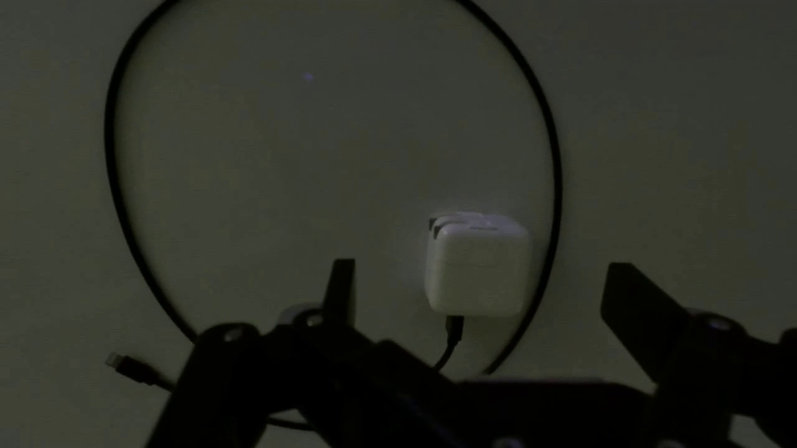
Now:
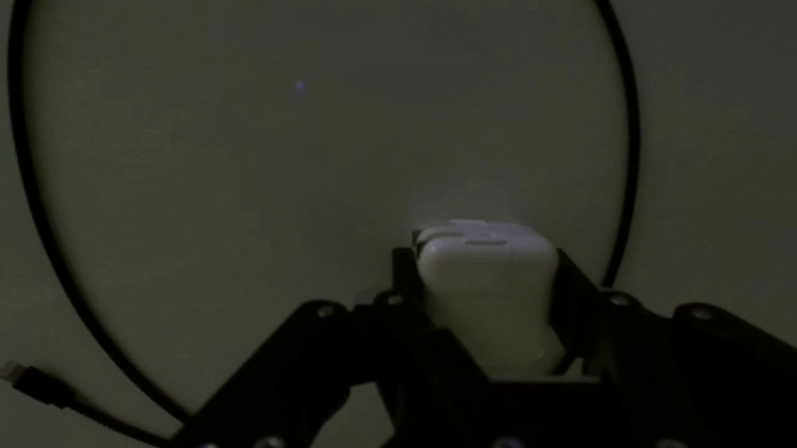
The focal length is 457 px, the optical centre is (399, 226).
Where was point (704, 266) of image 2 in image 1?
[626, 243]
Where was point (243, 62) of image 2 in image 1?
[264, 124]
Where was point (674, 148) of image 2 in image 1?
[591, 157]
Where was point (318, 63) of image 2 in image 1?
[318, 120]
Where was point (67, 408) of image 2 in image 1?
[154, 385]
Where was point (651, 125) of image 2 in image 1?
[571, 141]
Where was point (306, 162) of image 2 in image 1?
[315, 191]
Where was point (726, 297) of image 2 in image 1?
[646, 265]
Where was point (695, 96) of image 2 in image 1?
[602, 118]
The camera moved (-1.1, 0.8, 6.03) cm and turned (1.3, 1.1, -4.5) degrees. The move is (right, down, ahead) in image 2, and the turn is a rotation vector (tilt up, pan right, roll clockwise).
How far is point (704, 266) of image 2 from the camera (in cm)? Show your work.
In image 1: (626, 243)
Lens distortion: small
Corrected for the turn = (626, 243) rotated by (-1.3, -1.1, 4.5) degrees = (613, 270)
Shift in x = 613 − 704 = -91 px
Pixels from centre = 613 − 399 = 214 px
Depth = (focal length × move right − pixels from centre × move ahead) / shift = (457 × (-1.1) − 214 × 6.03) / (-91) = (-502.7 − 1290.42) / (-91) = -1793.12 / (-91) = 19.7 cm
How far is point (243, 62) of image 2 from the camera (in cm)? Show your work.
In image 1: (264, 124)
Lens distortion: small
Corrected for the turn = (264, 124) rotated by (-1.3, -1.1, 4.5) degrees = (263, 124)
Shift in y = 124 − 62 = 62 px
Pixels from centre = 124 − 226 = -102 px
Depth = (focal length × move down − pixels from centre × move ahead) / shift = (457 × 0.8 − (-102) × 6.03) / 62 = (365.6 − (-615.06)) / 62 = 980.66 / 62 = 15.8 cm
